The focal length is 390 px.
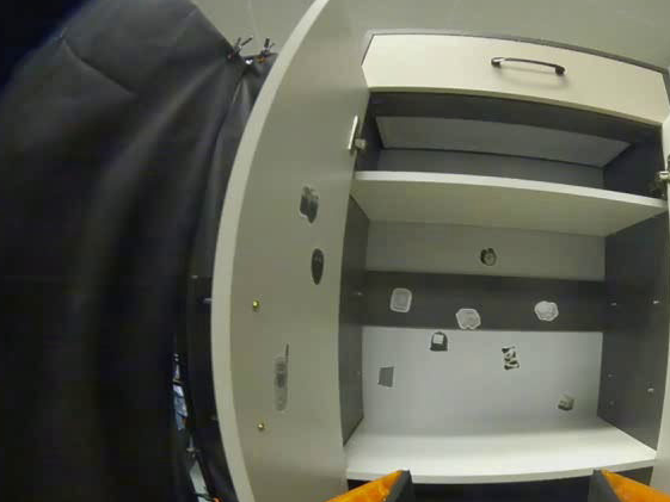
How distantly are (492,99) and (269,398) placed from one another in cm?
52.5

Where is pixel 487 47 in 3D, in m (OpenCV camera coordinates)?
(0.197, -0.387, 0.509)

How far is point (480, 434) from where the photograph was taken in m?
0.538

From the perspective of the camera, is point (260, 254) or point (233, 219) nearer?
point (233, 219)

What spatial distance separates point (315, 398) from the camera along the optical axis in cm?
36.9

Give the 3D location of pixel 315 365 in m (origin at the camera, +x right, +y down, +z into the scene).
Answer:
(-0.025, 0.129, 0.379)

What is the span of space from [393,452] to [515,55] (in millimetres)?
729

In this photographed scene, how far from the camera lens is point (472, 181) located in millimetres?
488

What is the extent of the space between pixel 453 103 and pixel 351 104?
7.17 inches

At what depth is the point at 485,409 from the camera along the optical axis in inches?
24.95

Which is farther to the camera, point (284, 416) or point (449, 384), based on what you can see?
point (449, 384)

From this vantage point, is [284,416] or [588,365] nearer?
[284,416]

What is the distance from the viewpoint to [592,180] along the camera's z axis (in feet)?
2.202

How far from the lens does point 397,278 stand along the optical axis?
0.712 m

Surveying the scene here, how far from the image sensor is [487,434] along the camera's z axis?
1.751 ft

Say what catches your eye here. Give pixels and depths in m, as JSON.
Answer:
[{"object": "drawer", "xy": [514, 72], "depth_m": 0.486}, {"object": "cabinet shelves", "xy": [496, 453], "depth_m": 0.449}]

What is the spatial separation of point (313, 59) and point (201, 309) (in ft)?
2.239

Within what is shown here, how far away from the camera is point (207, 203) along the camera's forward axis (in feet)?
2.923
